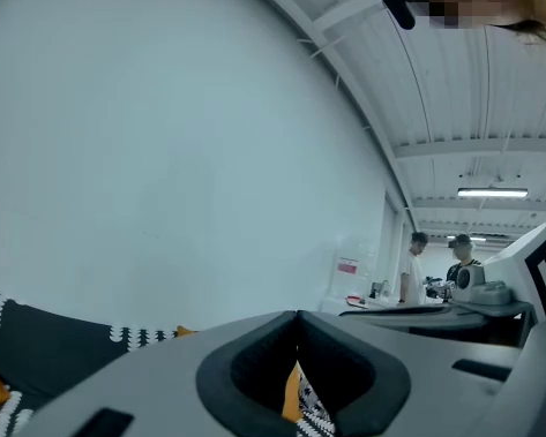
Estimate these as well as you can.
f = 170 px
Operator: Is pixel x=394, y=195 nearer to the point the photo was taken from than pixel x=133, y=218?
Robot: Nope
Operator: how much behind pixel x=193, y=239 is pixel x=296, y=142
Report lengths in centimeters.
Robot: 40.8
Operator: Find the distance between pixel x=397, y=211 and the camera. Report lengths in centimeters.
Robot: 357.4
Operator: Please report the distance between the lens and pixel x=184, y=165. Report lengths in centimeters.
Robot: 71.2
